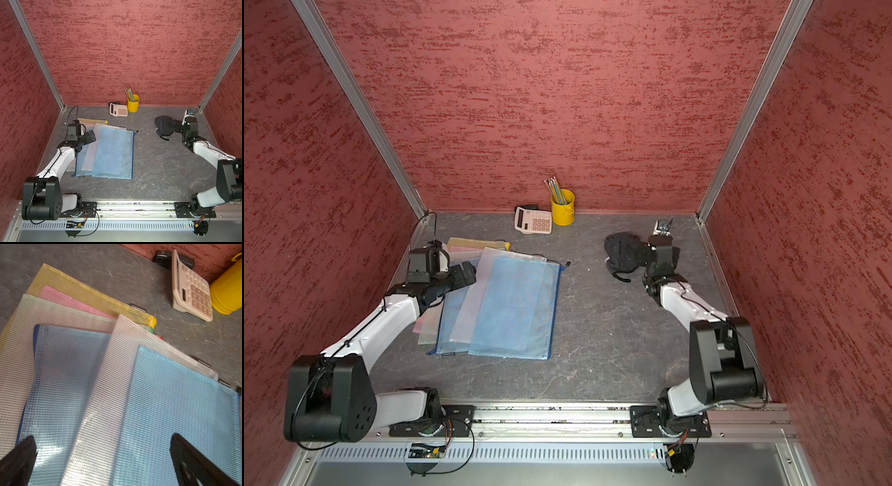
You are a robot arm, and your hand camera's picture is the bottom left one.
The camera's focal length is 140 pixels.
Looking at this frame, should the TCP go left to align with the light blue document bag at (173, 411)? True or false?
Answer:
False.
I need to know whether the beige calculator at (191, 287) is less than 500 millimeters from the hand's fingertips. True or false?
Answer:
True.
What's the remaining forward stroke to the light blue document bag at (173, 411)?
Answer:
~116 millimeters.
